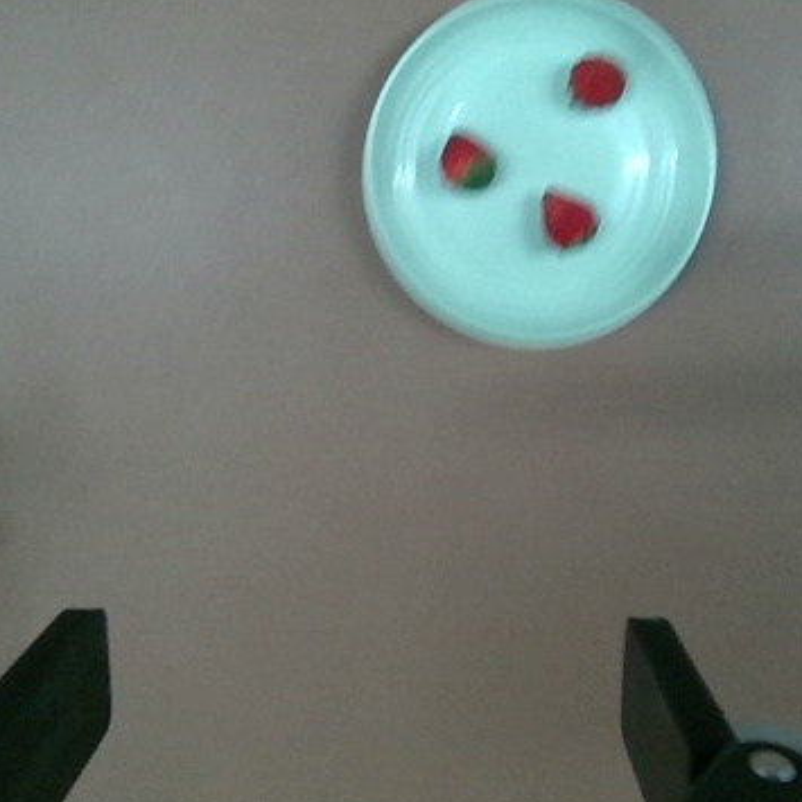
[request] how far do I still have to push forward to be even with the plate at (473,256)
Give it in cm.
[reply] 37 cm in the pointing direction.
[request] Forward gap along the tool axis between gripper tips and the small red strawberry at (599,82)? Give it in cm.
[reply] 34 cm.
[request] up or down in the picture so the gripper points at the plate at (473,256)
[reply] Direction: up.
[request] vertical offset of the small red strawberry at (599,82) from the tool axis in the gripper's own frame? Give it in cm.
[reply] Shift 17 cm up.
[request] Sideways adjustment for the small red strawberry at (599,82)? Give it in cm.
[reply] About 11 cm to the right, I think.
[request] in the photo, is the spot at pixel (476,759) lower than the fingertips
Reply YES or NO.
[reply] YES.
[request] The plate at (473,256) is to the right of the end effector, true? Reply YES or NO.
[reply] YES
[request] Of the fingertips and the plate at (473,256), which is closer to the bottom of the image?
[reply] The fingertips are nearer the bottom of the image than the plate at (473,256).
